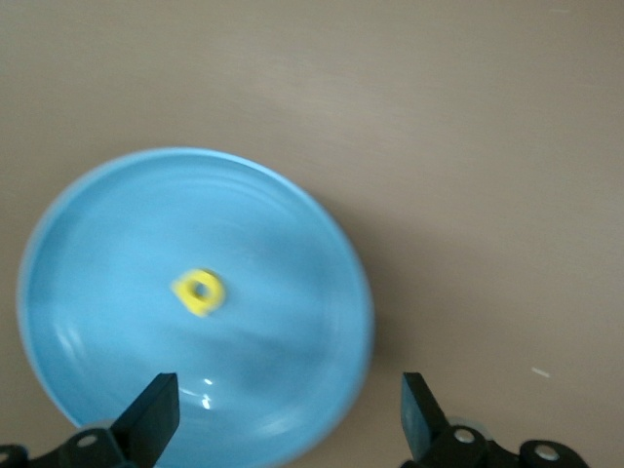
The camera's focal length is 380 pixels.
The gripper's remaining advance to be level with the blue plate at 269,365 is 7 cm.
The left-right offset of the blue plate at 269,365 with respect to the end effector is 2 cm left.
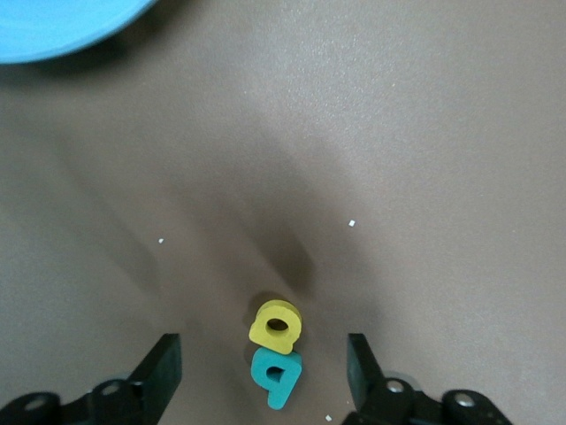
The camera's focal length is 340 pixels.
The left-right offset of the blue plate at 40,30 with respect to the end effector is 9 cm left.
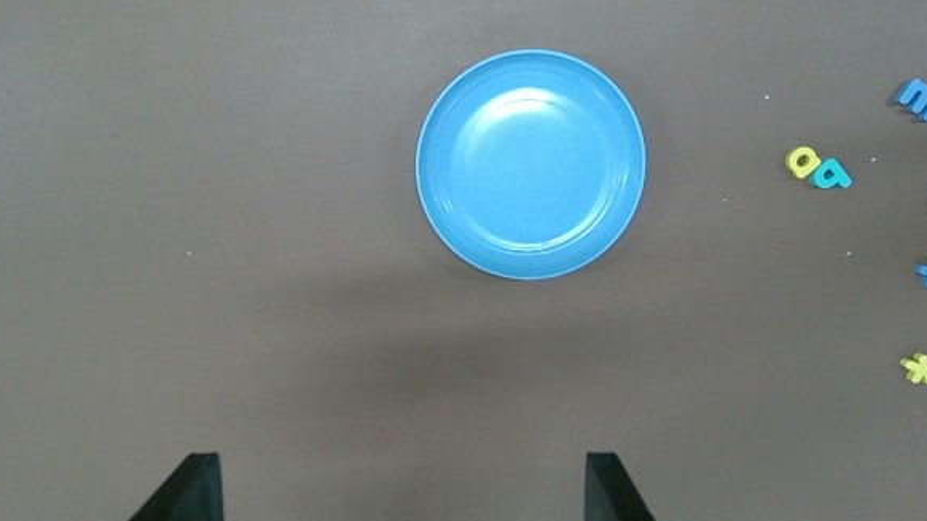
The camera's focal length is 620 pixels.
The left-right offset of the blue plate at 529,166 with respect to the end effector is 8 cm right.
